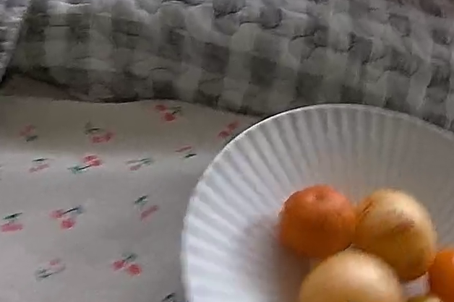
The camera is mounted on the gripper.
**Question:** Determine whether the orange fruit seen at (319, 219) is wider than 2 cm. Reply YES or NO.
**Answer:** YES

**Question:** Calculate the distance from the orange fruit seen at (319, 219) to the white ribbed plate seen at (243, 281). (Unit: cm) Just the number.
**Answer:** 4.6

